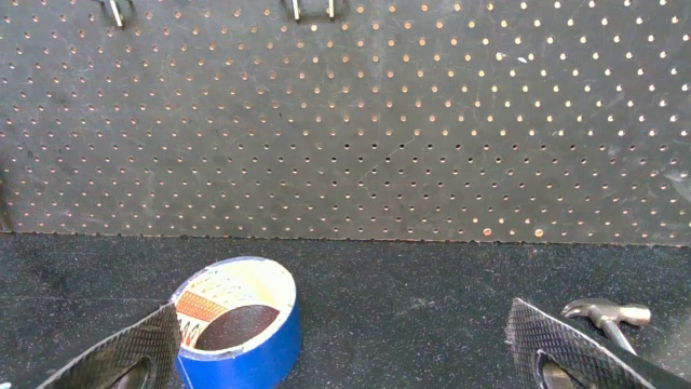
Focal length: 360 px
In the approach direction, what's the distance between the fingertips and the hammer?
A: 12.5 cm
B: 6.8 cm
A
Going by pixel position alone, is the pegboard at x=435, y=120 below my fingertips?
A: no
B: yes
A
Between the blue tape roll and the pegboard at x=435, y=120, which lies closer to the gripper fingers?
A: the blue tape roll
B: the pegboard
A
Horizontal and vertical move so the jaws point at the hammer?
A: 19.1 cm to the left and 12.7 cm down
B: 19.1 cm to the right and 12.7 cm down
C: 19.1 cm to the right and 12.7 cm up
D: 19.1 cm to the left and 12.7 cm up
B
